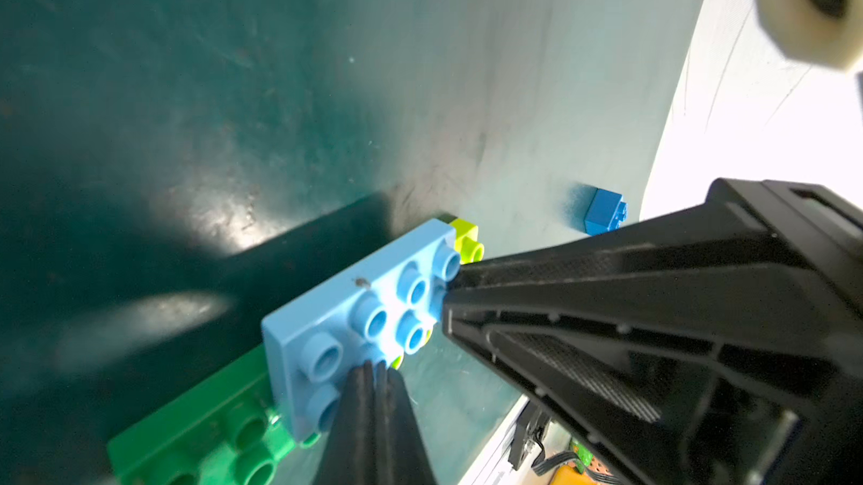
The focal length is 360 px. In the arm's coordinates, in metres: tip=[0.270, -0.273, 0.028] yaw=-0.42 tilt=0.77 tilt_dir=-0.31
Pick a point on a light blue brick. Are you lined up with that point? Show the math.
Light blue brick: at (356, 320)
Going straight down, the gripper lands at: (327, 344)
Offset right in the picture ≈ -0.002 m
Offset up in the picture ≈ 0.021 m
Picture right, in the arm's axes = (cos(yaw), sin(yaw)) = (cos(-0.42), sin(-0.42)) = (0.913, -0.408)
Picture up, in the arm's axes = (-sin(yaw), cos(yaw)) = (0.408, 0.913)
Move = offset right × picture right + offset up × picture up = -0.002 × (0.913, -0.408) + 0.021 × (0.408, 0.913) = (0.007, 0.020) m
Goal = tip + move = (0.270, -0.273) + (0.007, 0.020) = (0.277, -0.253) m
Distance to move = √(0.007² + 0.020²) = 0.021 m
Lined up (within 0.02 m)? 0.021 ≥ 0.02, so no
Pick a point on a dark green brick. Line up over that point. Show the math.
Dark green brick: at (200, 448)
Going straight down, the gripper lands at: (327, 344)
Offset right in the picture ≈ -0.039 m
Offset up in the picture ≈ 0.007 m (measured in the arm's xy plane; from this camera angle, the point appears below the landing spot)
Picture right, in the arm's axes = (cos(yaw), sin(yaw)) = (cos(-0.42), sin(-0.42)) = (0.913, -0.408)
Picture up, in the arm's axes = (-sin(yaw), cos(yaw)) = (0.408, 0.913)
Move = offset right × picture right + offset up × picture up = -0.039 × (0.913, -0.408) + 0.007 × (0.408, 0.913) = (-0.033, 0.022) m
Goal = tip + move = (0.270, -0.273) + (-0.033, 0.022) = (0.237, -0.251) m
Distance to move = √((-0.033)² + 0.022²) = 0.040 m
Lined up to begin with (within 0.02 m)? 0.040 ≥ 0.02, so no
